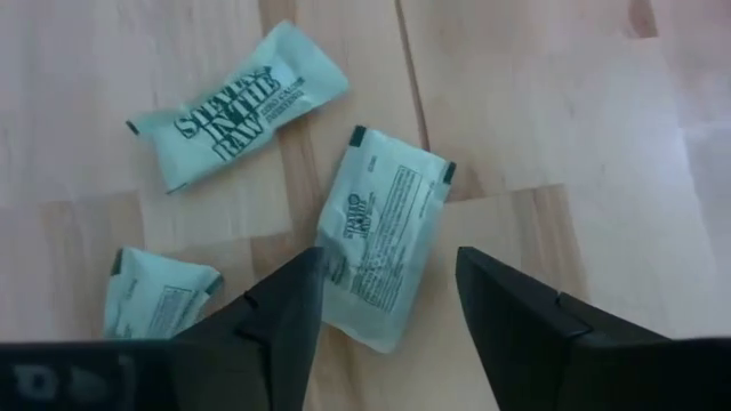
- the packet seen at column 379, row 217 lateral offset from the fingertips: Left by 0.6 cm.
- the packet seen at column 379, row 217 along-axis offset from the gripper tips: 0.5 cm.
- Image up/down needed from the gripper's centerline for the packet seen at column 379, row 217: Up.
